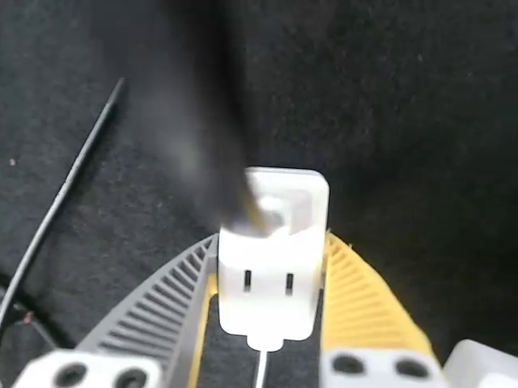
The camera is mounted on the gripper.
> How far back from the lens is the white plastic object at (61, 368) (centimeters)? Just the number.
7.0
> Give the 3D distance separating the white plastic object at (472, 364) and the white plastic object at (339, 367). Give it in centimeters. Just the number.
6.4
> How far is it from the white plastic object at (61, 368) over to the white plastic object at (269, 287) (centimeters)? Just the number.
5.8
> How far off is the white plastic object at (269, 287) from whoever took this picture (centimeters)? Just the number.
11.1
